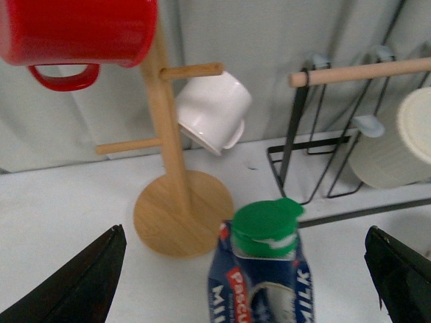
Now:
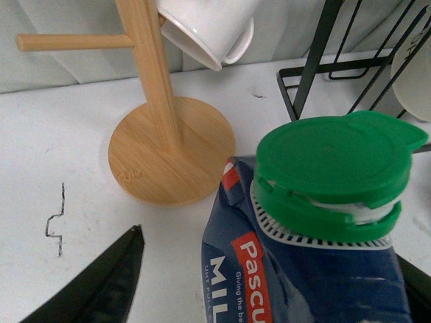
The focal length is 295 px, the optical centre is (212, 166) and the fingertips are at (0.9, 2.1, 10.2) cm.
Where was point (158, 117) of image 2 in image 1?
[174, 188]
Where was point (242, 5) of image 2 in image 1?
[234, 114]
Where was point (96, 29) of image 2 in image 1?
[132, 127]
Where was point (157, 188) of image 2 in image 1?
[171, 243]
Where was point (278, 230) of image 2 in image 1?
[243, 254]
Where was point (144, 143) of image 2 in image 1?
[161, 207]
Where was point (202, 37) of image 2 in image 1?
[207, 137]
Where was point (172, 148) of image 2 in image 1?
[184, 211]
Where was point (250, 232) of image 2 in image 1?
[236, 266]
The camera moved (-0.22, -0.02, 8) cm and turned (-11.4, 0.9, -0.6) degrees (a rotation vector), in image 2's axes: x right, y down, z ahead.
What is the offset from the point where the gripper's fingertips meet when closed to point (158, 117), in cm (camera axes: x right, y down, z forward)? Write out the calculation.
In image 1: (174, 188)
Lens distortion: small
With the camera's turn undone = (174, 188) rotated by (11.4, -0.9, 0.6) degrees = (169, 129)
Disparity in y = 129 - 117 = 12 px
Pixels from centre = 129 - 166 = -37 px
Depth = (focal length · move down - pixels from centre · move ahead) / disparity = (295 · (-0.02) - (-37) · 8) / 12 = (-5.9 - (-296)) / 12 = 290.1 / 12 = 24.2 cm
Right of the camera = (x - centre x) · depth / focal length = (158 - 212) · 24.2 / 295 = -4.4 cm
Down from the camera = (y - centre y) · depth / focal length = (117 - 166) · 24.2 / 295 = -4.0 cm
From the fingertips = (right, down, depth) - fingertips = (-4.4, -4.0, 24.2) - (0.9, 2.1, 10.2) = (-5.3, -6.1, 14.0) cm
Between the fingers? no
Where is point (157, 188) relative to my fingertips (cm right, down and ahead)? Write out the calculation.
In image 1: (171, 243)
Lens distortion: small, but there's too little parallax to triangulate reliably
Depth by eye ≈ 27.0 cm
Right of the camera = (x - centre x) · depth / focal length = (157 - 212) · 27.0 / 295 = -5.0 cm
Down from the camera = (y - centre y) · depth / focal length = (188 - 166) · 27.0 / 295 = 2.0 cm
From the fingertips = (right, down, depth) - fingertips = (-5.0, 2.0, 27.0) - (0.9, 2.1, 10.2) = (-5.9, -0.1, 16.8) cm
Between the fingers? no
